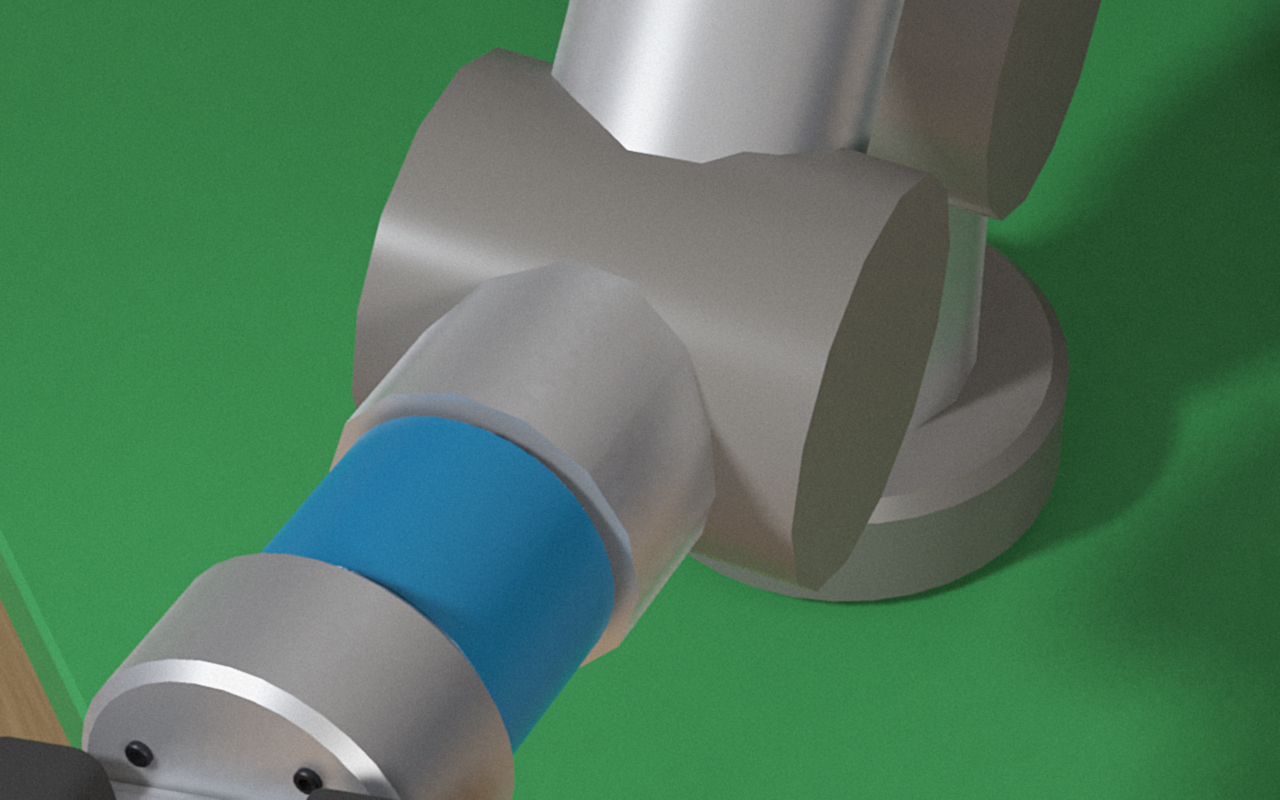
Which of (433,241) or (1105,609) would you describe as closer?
(433,241)

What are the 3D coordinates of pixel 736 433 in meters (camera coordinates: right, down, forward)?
(0.017, 0.006, 0.796)

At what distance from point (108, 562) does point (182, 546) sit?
0.018 metres

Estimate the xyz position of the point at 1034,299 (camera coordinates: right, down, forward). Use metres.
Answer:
(0.095, -0.024, 1.059)

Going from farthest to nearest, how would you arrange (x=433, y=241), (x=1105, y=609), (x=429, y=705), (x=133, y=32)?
(x=133, y=32) → (x=1105, y=609) → (x=433, y=241) → (x=429, y=705)

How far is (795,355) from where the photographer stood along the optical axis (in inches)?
31.13

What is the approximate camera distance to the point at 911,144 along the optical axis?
0.936 metres

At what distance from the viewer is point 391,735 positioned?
71.8cm

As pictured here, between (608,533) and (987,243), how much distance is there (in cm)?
31.7

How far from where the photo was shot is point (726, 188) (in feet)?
2.647

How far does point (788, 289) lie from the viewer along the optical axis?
794 mm

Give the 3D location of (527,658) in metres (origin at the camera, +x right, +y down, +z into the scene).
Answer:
(-0.019, 0.044, 0.755)

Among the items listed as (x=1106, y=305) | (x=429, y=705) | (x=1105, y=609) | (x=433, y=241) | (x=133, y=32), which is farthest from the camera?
(x=133, y=32)

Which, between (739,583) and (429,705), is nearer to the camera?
(429,705)

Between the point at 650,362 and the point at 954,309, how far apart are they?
23.2 centimetres

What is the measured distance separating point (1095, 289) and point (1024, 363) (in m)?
0.074

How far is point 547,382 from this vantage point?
0.778 m

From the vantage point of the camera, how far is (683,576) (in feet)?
3.425

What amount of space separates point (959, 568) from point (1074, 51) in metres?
0.132

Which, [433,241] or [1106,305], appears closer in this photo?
[433,241]

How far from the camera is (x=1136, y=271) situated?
111.5 cm

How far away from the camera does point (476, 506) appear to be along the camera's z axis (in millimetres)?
759

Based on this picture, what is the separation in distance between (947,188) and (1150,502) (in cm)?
14.7
